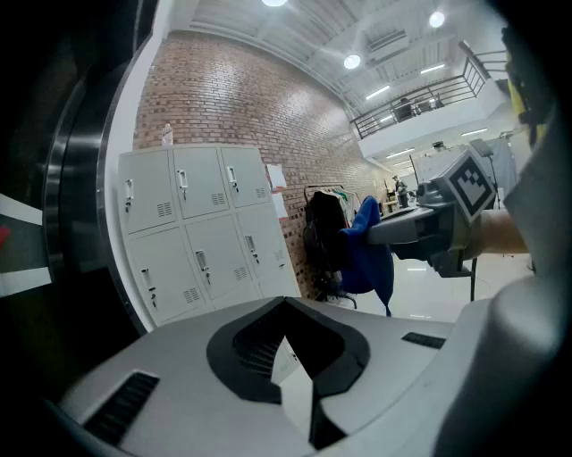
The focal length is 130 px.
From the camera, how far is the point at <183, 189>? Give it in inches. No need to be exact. The camera is 24 inches from the point at <183, 189>.
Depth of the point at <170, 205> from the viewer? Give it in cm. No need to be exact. Roughly 55 centimeters from the viewpoint.
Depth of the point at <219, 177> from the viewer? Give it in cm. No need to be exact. Estimated at 73 centimeters.
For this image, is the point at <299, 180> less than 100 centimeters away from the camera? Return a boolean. false
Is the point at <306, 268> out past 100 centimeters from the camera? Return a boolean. true
